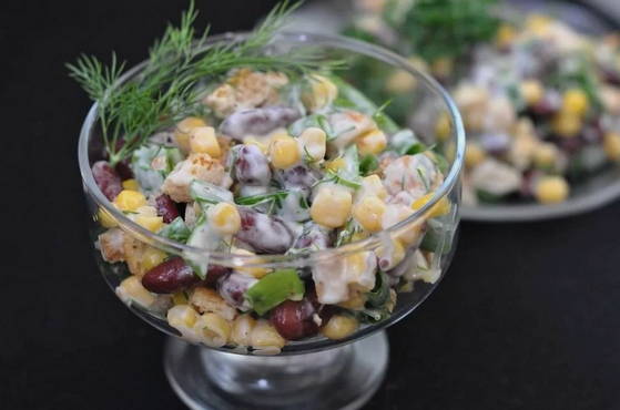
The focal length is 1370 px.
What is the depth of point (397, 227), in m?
0.310
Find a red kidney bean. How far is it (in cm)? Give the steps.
Location: (257, 121)
Opposite edges: (220, 129), (298, 112)
Size in pixels = √((298 - 220)² + (129 - 112)²) = 80 px
Physical size ≈ 2.0 cm
Distance = focal length · physical size / size in pixels = 1370 · 2.0 / 80 = 34.2 cm
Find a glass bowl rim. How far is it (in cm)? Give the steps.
Location: (301, 256)
Opposite edges: (94, 196), (460, 123)
Size in pixels = √((460 - 94)² + (196 - 123)²) = 373 px
Physical size ≈ 8.9 cm
Distance = focal length · physical size / size in pixels = 1370 · 8.9 / 373 = 32.7 cm
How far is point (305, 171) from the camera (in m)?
0.332
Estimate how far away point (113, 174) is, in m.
0.341
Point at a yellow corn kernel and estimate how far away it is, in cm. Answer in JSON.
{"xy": [332, 206], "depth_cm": 31.7}
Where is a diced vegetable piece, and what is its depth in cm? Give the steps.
Location: (275, 290)
Opposite edges: (250, 300), (301, 279)
Size in pixels = √((301 - 250)² + (300 - 279)²) = 55 px
Physical size ≈ 1.2 cm
Distance = focal length · physical size / size in pixels = 1370 · 1.2 / 55 = 29.9 cm
